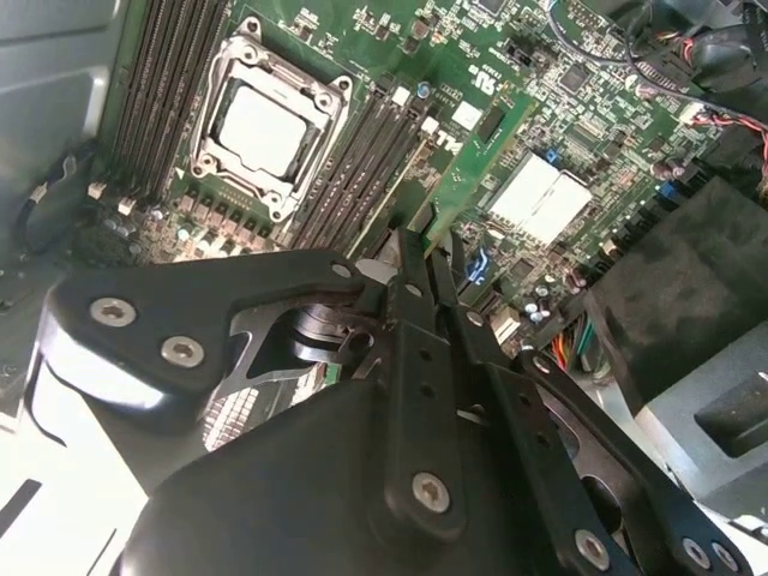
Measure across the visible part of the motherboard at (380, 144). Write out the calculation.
Real size ≈ 33.0 cm
Opposite edges: (110, 89), (663, 203)
Size in pixels = √((663 - 110)² + (203 - 89)²) = 565 px
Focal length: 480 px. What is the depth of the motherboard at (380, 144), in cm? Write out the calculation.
Depth = focal length × real size / size in pixels = 480 × 33.0 / 565 = 28.0 cm
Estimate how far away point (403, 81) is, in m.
0.258
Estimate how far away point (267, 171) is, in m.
0.288
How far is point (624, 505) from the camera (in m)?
0.095
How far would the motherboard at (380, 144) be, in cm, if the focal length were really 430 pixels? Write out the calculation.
Depth = focal length × real size / size in pixels = 430 × 33.0 / 565 = 25.1 cm
